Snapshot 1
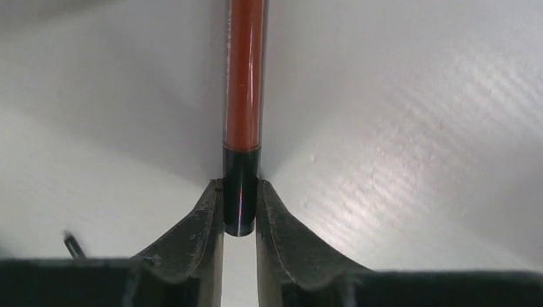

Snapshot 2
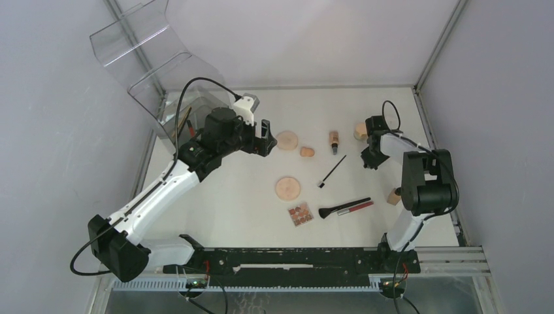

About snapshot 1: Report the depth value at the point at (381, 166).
Depth: 14.6 cm.
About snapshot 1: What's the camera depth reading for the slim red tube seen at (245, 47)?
11.7 cm from the camera.
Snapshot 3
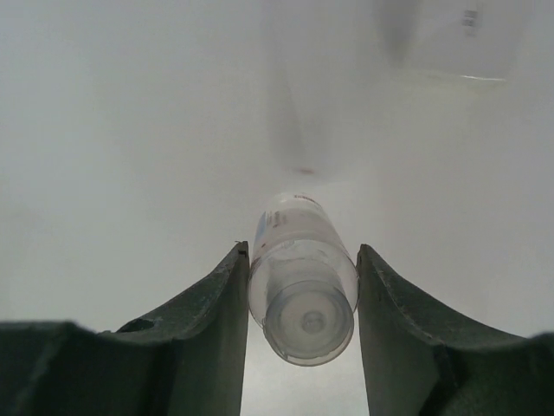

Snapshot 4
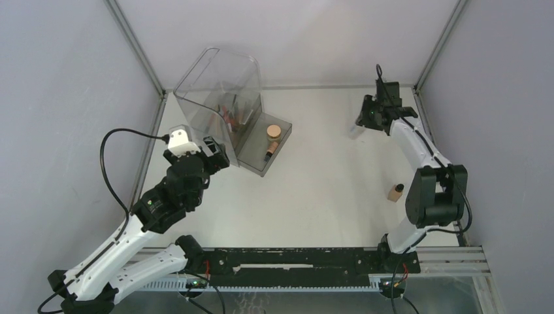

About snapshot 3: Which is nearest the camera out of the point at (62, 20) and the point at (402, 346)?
The point at (402, 346) is in front.
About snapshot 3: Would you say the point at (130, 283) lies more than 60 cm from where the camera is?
No
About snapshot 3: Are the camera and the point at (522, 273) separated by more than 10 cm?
Yes
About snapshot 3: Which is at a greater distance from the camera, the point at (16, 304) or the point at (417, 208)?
The point at (16, 304) is the farther one.
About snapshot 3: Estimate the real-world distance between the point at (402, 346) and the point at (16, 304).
35.6 cm or so.
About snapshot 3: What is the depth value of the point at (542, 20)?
Looks like 21.1 cm.
